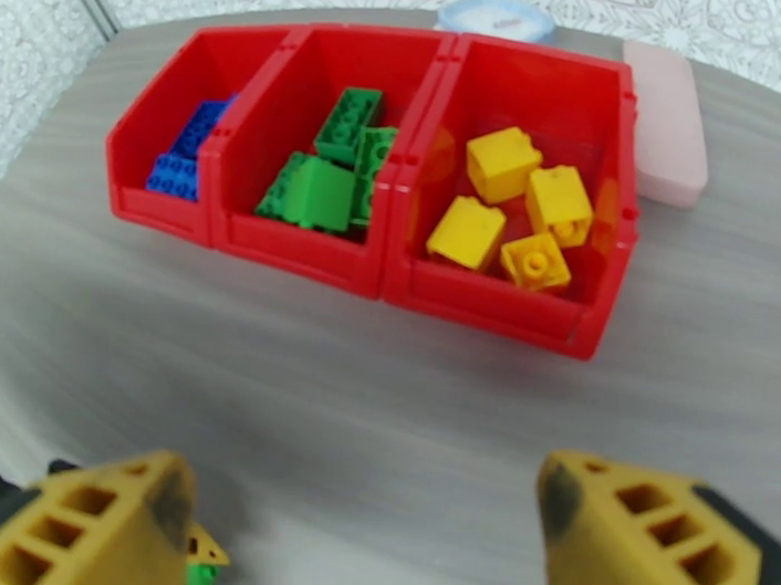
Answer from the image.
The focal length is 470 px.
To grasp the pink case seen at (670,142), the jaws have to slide right.
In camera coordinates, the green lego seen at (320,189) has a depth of 0.277 metres.
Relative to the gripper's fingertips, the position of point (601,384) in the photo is higher.
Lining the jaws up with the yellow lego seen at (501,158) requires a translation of 0.080 metres right and 0.009 metres up.
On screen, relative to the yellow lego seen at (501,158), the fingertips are lower.
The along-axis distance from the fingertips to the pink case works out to 0.215 metres.
